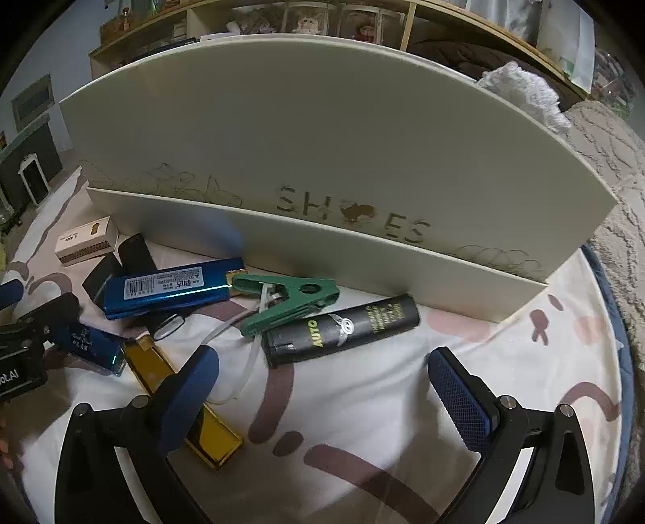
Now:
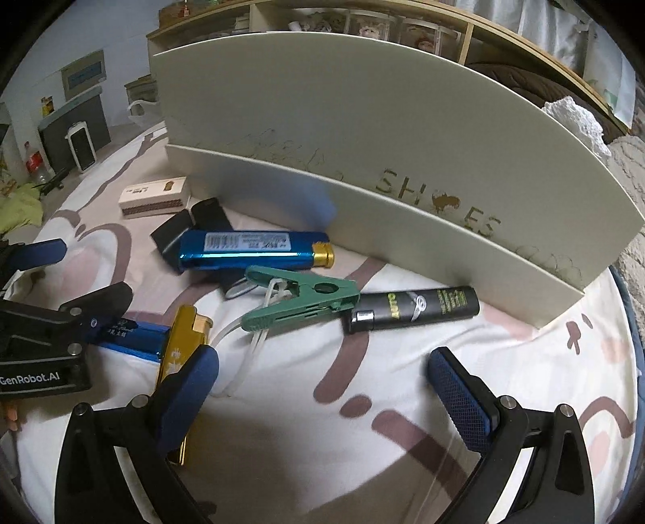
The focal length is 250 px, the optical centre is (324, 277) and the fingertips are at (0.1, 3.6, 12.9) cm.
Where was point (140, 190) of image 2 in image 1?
[71, 237]
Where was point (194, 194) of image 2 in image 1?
[121, 231]
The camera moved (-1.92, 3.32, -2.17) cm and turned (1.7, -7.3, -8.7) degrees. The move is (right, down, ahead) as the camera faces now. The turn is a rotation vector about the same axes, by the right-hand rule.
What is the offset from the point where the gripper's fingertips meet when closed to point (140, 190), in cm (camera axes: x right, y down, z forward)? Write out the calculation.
Same point in image 1: (71, 237)
Lens distortion: too large to triangulate
Estimated depth ~ 13.9 cm
Right of the camera ~ -13.7 cm
Down from the camera ~ -6.4 cm
From the fingertips = (right, down, depth) - fingertips = (-13.7, -6.4, 13.9) - (0.1, 3.6, 12.9) = (-13.8, -10.0, 1.0) cm
Would the fingertips close on that exact spot? no
